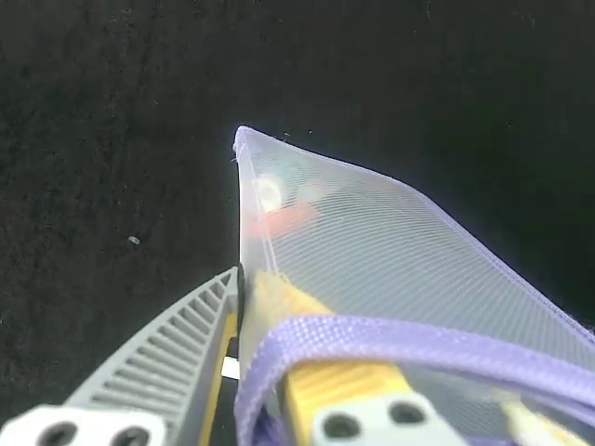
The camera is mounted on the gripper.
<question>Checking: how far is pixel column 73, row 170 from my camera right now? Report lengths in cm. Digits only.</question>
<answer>27.3</answer>
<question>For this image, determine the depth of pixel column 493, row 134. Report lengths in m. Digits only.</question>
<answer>0.302</answer>
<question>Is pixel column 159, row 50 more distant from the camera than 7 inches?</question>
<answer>yes</answer>
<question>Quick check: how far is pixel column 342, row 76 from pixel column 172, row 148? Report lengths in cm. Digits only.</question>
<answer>12.5</answer>
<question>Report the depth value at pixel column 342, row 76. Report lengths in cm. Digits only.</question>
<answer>29.1</answer>
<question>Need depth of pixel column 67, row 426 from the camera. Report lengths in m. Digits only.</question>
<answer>0.071</answer>
